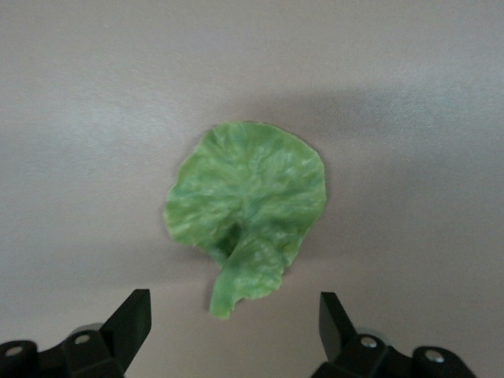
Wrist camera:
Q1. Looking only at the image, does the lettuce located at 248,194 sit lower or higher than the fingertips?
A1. higher

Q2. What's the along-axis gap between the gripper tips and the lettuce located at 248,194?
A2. 6.3 cm

